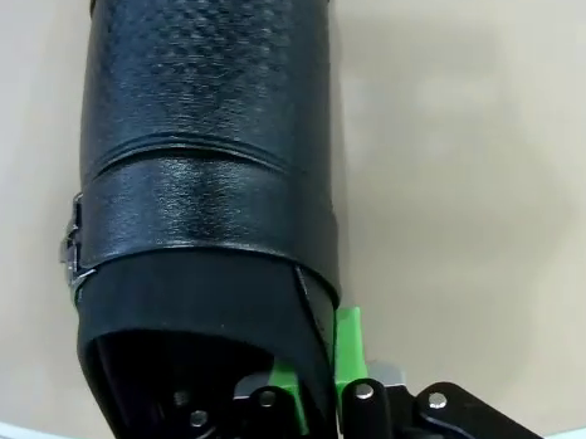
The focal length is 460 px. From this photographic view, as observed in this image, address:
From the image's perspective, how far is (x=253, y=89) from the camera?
0.376 ft

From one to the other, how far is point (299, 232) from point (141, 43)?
0.067 meters

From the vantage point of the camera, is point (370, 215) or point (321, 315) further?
point (370, 215)

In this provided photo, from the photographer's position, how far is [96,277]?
0.342 feet

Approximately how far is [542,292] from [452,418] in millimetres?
122

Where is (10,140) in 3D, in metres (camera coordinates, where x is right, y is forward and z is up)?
(-0.133, 0.184, 0.036)

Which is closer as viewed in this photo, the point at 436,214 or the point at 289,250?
the point at 289,250

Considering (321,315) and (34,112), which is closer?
(321,315)

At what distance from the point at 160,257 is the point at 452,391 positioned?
0.248 ft

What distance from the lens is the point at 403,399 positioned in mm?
105

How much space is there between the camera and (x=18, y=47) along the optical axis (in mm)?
171

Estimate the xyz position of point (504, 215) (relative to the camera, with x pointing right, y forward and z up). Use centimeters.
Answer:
(8.8, 17.6, 0.1)

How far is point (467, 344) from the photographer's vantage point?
0.195m

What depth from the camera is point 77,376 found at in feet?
0.725

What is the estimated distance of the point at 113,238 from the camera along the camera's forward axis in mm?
105

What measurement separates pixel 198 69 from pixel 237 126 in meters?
0.018

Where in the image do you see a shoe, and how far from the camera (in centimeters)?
(206, 152), 10.8 centimeters

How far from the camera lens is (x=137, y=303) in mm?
98
